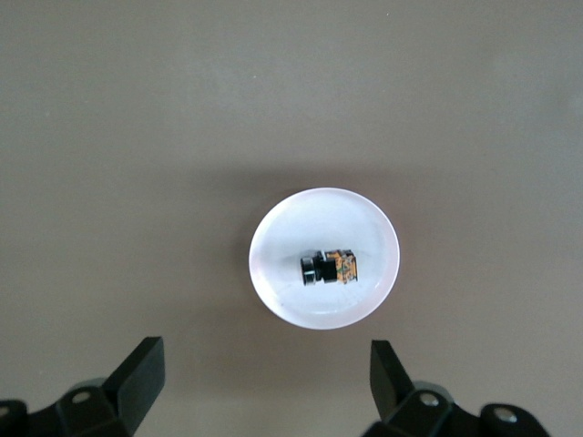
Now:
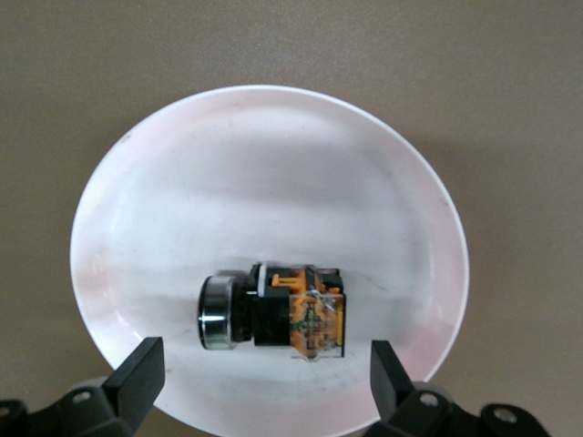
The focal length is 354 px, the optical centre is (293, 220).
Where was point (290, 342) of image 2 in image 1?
[337, 278]
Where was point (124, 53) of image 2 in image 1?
[264, 179]
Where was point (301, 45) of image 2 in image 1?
[328, 170]
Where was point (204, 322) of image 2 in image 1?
[306, 275]
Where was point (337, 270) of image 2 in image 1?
[350, 250]
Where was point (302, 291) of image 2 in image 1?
[339, 257]
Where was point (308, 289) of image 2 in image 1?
[341, 256]
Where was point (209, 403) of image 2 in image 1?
[302, 316]
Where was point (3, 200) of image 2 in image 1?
[213, 239]
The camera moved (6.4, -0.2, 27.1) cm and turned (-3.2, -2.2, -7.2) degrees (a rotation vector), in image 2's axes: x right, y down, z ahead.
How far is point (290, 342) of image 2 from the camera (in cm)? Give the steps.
In image 1: (337, 278)
Lens distortion: small
Without the rotation = (337, 278) rotated by (3.2, 2.2, 7.2) degrees = (344, 264)
Disparity in y = 264 − 342 = -78 px
Pixels from centre = 264 − 220 = 44 px
Depth = (focal length × move down − pixels from centre × move ahead) ÷ disparity = (354 × (-0.2) − 44 × 27.1) ÷ (-78) = (-70.8 − 1192.4) ÷ (-78) = -1263.2 ÷ (-78) = 16.2 cm
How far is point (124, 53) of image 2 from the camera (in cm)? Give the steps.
In image 1: (264, 179)
Lens distortion: small
Without the rotation = (264, 179) rotated by (3.2, 2.2, 7.2) degrees = (284, 156)
Disparity in x = 284 − 124 = 160 px
Pixels from centre = 284 − 293 = -9 px
Depth = (focal length × move right − pixels from centre × move ahead) ÷ disparity = (354 × 6.4 − (-9) × 27.1) ÷ 160 = (2265.6 − (-243.9)) ÷ 160 = 2509.5 ÷ 160 = 15.7 cm
